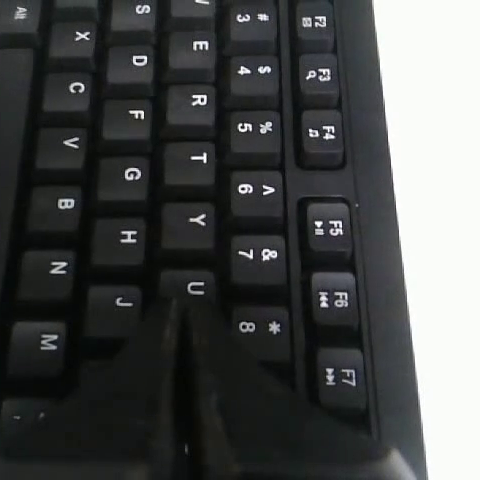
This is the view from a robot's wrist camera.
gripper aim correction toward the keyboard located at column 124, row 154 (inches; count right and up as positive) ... -0.7, 1.6
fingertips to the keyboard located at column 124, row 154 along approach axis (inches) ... 1.7
